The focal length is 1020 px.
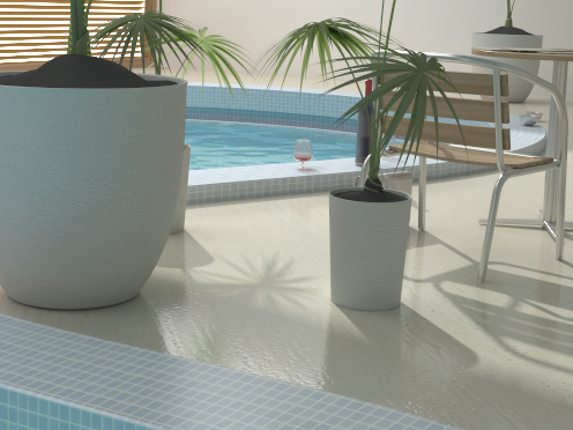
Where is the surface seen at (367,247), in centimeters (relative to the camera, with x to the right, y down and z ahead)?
(23, 9, 299)

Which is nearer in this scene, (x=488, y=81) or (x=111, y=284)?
(x=111, y=284)

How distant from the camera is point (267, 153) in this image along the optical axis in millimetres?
7777

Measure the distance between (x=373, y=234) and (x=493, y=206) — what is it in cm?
60

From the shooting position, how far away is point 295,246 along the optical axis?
3775 millimetres

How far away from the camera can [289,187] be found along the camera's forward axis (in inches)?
188

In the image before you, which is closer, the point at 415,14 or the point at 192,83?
the point at 192,83

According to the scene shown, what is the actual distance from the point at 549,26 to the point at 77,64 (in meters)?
8.41

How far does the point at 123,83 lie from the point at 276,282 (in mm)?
856

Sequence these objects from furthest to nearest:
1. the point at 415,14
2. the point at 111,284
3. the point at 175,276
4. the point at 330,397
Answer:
the point at 415,14
the point at 175,276
the point at 111,284
the point at 330,397

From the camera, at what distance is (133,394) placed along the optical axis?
2.13 meters

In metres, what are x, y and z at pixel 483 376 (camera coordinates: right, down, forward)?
(0.48, 0.39, 2.55)

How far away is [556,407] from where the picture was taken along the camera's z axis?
2.38 meters

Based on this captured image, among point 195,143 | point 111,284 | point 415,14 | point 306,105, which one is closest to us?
point 111,284

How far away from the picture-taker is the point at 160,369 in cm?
227

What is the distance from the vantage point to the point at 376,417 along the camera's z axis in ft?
6.78

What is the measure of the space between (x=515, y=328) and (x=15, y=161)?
146 centimetres

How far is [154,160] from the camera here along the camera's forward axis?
2.83 metres

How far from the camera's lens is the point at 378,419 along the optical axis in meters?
2.06

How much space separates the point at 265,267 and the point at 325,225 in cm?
72

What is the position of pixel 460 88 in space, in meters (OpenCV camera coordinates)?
(0.58, -0.43, 3.44)

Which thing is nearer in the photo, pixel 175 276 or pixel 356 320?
pixel 356 320

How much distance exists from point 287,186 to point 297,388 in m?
2.62
